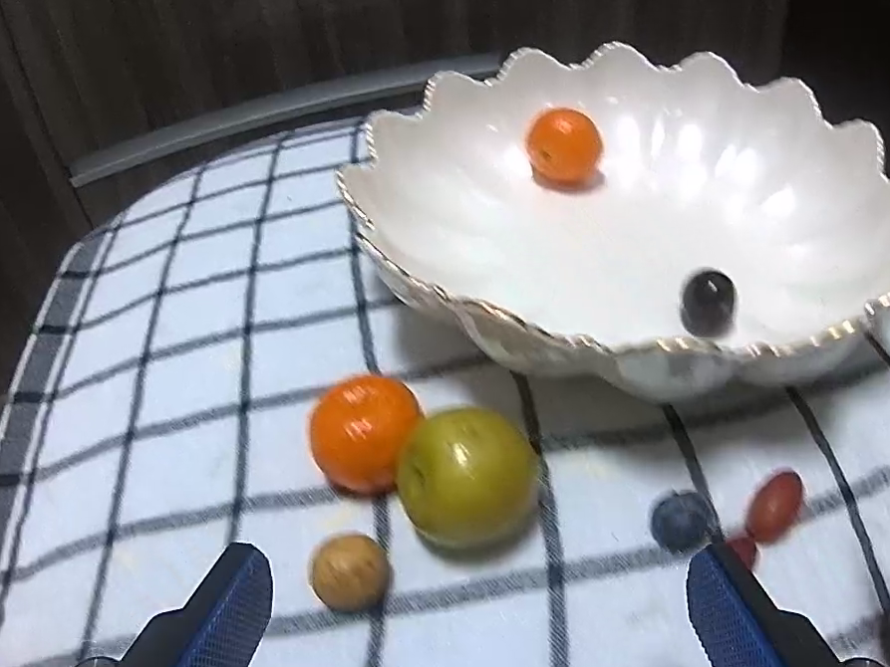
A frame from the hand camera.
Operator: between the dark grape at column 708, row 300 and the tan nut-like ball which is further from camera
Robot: That would be the dark grape.
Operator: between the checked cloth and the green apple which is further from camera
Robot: That would be the checked cloth.
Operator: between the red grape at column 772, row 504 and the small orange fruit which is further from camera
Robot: That would be the small orange fruit.
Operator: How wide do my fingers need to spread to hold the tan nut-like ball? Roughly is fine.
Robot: Roughly 0.03 metres.
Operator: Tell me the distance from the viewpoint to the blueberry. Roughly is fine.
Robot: Somewhere near 0.20 metres.
